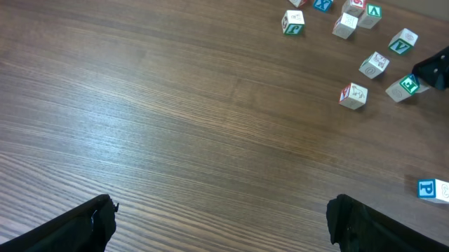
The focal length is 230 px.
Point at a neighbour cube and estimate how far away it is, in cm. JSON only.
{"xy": [373, 66], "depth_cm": 40.3}
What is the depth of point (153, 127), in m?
0.351
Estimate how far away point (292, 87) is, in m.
0.401
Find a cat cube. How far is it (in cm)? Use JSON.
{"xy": [345, 25], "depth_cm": 42.5}
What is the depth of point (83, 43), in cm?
38.5
